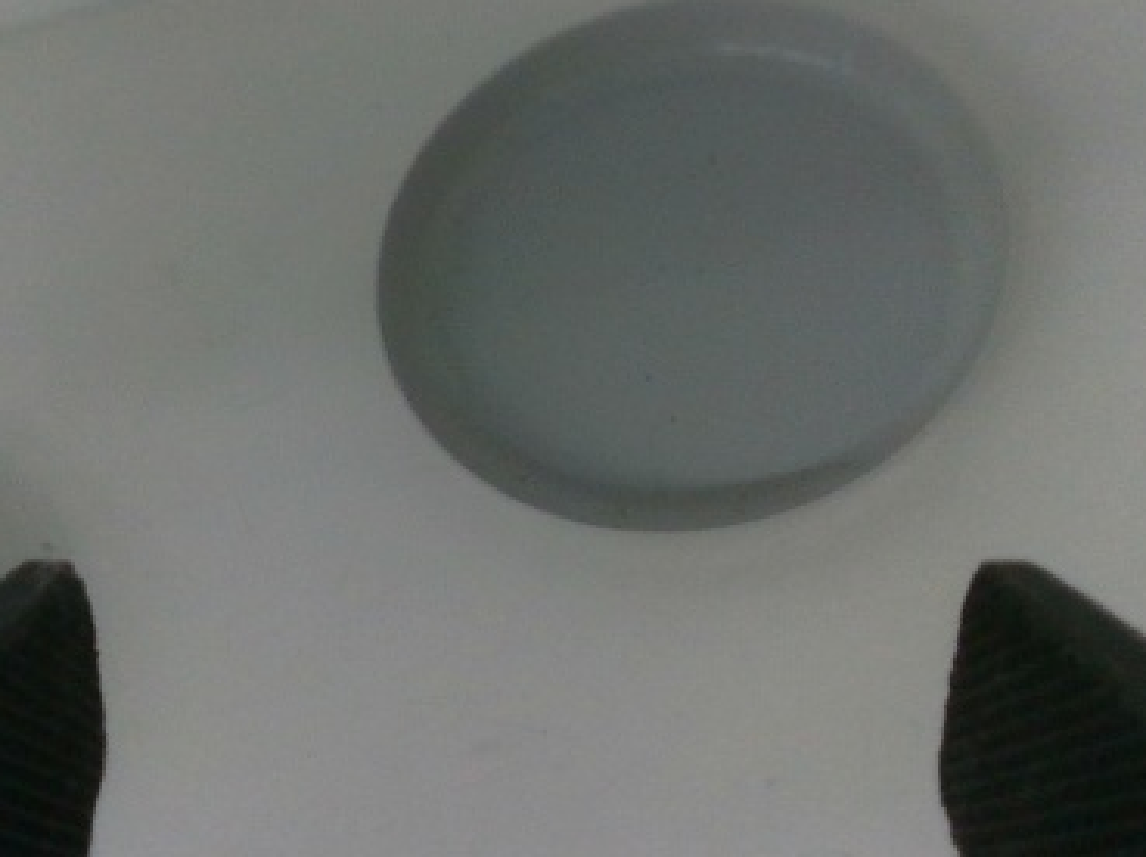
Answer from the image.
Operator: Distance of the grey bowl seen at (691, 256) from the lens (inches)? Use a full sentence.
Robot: The depth of the grey bowl seen at (691, 256) is 17.0 in.
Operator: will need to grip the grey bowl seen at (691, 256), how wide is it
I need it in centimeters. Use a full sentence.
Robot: To fit around the grey bowl seen at (691, 256), the fingers should spread 18.3 cm.
